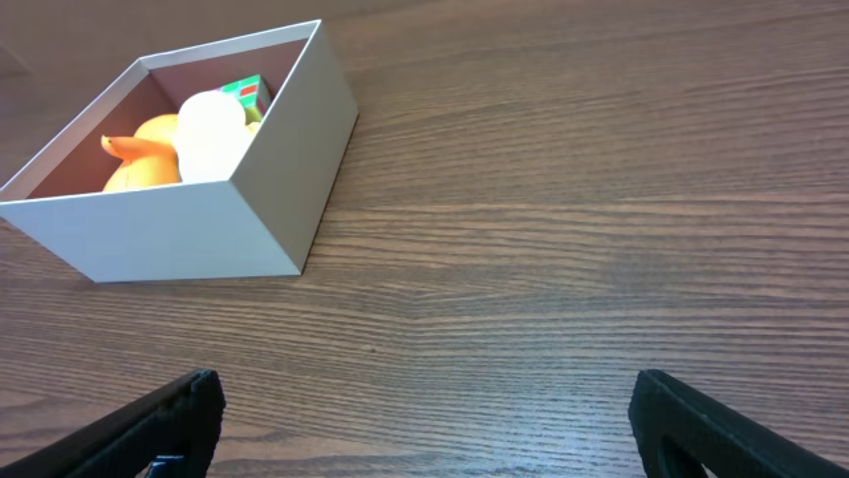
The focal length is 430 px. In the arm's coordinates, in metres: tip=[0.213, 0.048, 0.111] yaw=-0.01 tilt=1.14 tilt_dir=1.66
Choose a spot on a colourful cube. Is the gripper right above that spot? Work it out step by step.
Colourful cube: pixel (248, 88)
Spot straight below the gripper: below the picture
Error right in the picture ≈ -0.173 m
Error up in the picture ≈ 0.309 m
Picture right, in the arm's axes = (cos(yaw), sin(yaw)) = (cos(-0.01), sin(-0.01)) = (1.000, -0.010)
Picture up, in the arm's axes = (-sin(yaw), cos(yaw)) = (0.010, 1.000)
Move = error right · picture right + error up · picture up = -0.173 · (1.000, -0.010) + 0.309 · (0.010, 1.000) = (-0.170, 0.311) m
Target = tip + move = (0.213, 0.048) + (-0.170, 0.311) = (0.043, 0.359) m
Distance to move = √((-0.170)² + 0.311²) = 0.354 m
Lined up (within 0.02 m)? 0.354 ≥ 0.02, so no
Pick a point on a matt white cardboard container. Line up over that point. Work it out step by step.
Matt white cardboard container: pixel (228, 227)
Spot straight below the gripper: below the picture
Error right in the picture ≈ -0.135 m
Error up in the picture ≈ 0.138 m
Picture right, in the arm's axes = (cos(yaw), sin(yaw)) = (cos(-0.01), sin(-0.01)) = (1.000, -0.010)
Picture up, in the arm's axes = (-sin(yaw), cos(yaw)) = (0.010, 1.000)
Move = error right · picture right + error up · picture up = -0.135 · (1.000, -0.010) + 0.138 · (0.010, 1.000) = (-0.134, 0.139) m
Target = tip + move = (0.213, 0.048) + (-0.134, 0.139) = (0.079, 0.187) m
Distance to move = √((-0.134)² + 0.139²) = 0.193 m
Already lined up (within 0.02 m)? 0.193 ≥ 0.02, so no
